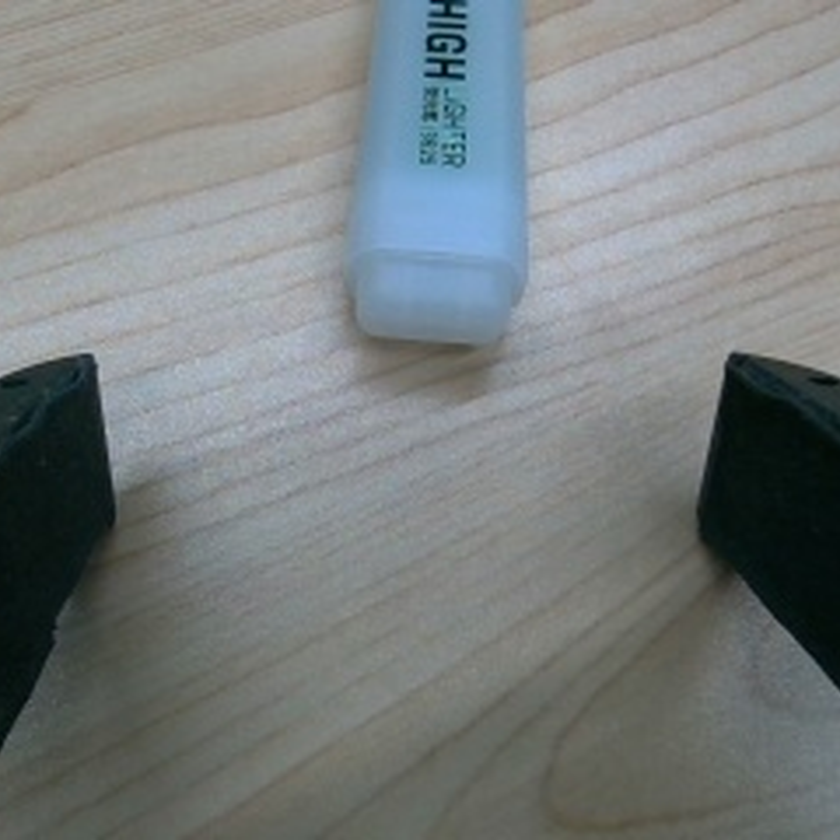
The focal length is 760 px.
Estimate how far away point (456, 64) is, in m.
0.117
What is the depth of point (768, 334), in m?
0.115
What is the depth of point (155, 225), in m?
0.122
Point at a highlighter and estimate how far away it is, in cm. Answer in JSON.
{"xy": [435, 229], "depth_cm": 10.4}
